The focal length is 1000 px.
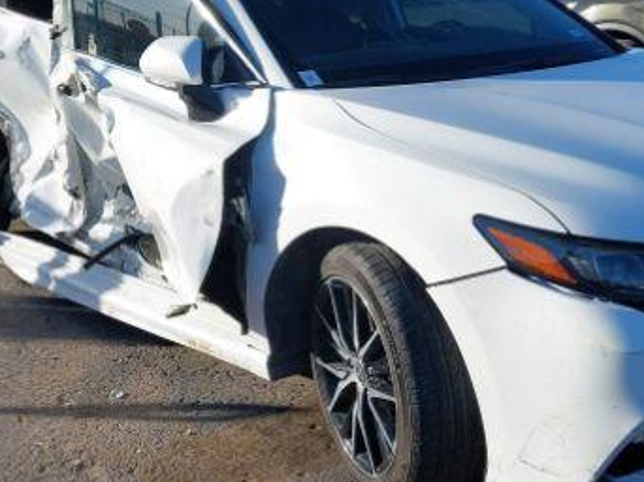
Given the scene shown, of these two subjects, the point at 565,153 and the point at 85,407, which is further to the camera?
the point at 85,407

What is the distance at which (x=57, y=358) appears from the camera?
397 centimetres

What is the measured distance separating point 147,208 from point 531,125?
4.60 ft

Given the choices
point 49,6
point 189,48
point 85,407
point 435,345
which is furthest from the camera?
point 49,6

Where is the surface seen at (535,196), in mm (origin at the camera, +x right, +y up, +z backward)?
(510, 106, -2358)

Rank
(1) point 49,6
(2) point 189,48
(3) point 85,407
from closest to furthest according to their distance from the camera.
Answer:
(2) point 189,48 → (3) point 85,407 → (1) point 49,6

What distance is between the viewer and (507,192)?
238 cm

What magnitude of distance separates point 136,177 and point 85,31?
0.76 metres

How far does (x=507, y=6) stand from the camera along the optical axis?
386cm

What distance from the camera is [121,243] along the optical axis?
3.82 m

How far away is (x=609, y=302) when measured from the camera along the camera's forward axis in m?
2.22

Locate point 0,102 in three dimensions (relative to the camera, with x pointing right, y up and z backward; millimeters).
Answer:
(-1369, 595, -4455)

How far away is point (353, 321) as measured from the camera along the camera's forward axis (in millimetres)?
2835

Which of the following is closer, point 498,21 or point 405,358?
point 405,358

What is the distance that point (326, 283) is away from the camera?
9.46ft

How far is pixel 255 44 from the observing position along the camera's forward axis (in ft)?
10.3

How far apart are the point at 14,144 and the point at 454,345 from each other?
263 centimetres

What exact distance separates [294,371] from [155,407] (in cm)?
62

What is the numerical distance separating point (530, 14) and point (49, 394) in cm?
230

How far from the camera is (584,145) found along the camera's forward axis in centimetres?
259

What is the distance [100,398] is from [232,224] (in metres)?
0.98

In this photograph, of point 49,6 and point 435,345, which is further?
point 49,6

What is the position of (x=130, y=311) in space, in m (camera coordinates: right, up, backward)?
(-0.69, -0.25, -3.72)
